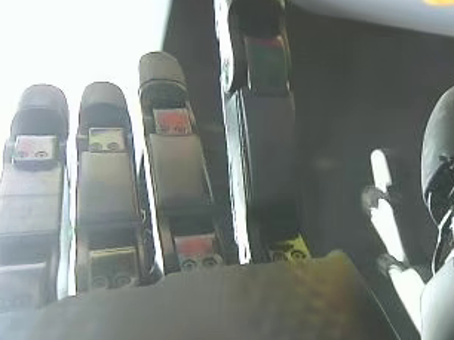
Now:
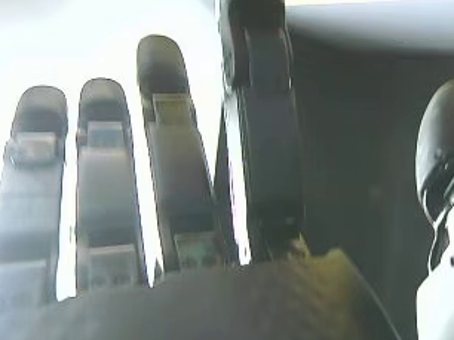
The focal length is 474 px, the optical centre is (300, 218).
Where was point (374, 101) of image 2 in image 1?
[328, 67]
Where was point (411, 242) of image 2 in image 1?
[349, 216]
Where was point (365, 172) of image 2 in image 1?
[311, 140]
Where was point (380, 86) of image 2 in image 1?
[336, 53]
